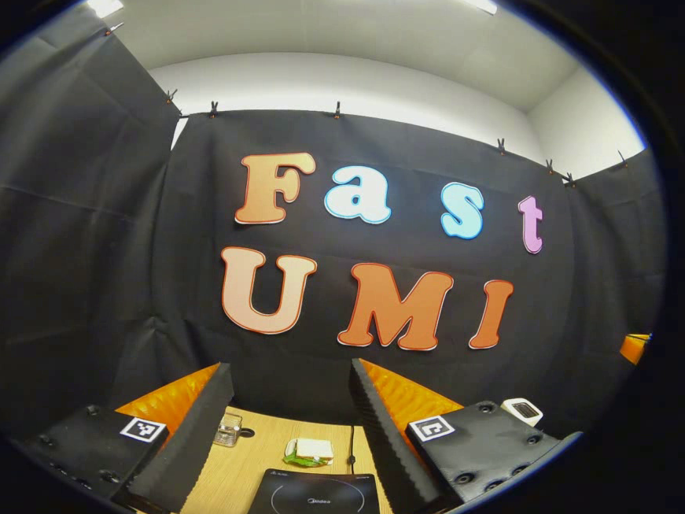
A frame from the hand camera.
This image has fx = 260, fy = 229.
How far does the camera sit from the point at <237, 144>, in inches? 32.6 inches
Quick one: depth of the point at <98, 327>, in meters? 0.443 meters
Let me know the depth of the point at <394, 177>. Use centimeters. 84.5 centimeters
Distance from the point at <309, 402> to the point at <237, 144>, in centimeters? 114.5 centimeters
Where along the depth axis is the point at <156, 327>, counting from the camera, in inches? 28.7 inches
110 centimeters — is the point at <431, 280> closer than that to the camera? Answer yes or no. yes
